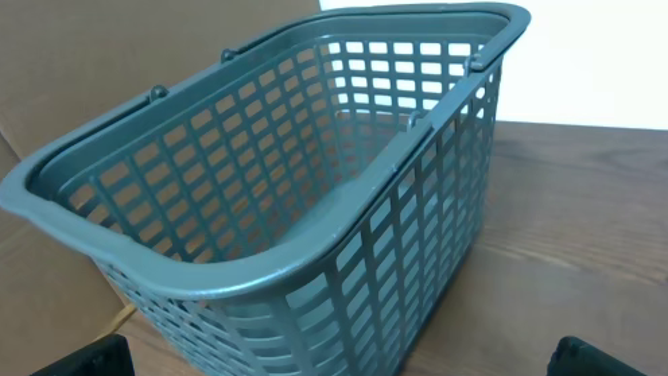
Q1. In three-dimensional space, how far apart are the spot at (426, 28) and the spot at (454, 27) (inches)? Reply in plain English.
A1. approx 1.4 in

Q2. What's the depth to the spot at (366, 18) (inches)? Reply in plain English.
A2. 21.3 in.

Q3. how far away is the spot at (454, 27) from the camera in this shot
(in inches) Reply in plain English.
A3. Roughly 19.0 in from the viewpoint.

Q4. Give me the depth of the spot at (663, 186). (in inches) Reply in plain English.
A4. About 22.8 in from the camera.

Q5. how far past the spot at (267, 295) is the spot at (426, 28), depth-wise
(in inches) Reply in plain English.
A5. 11.2 in, approximately.

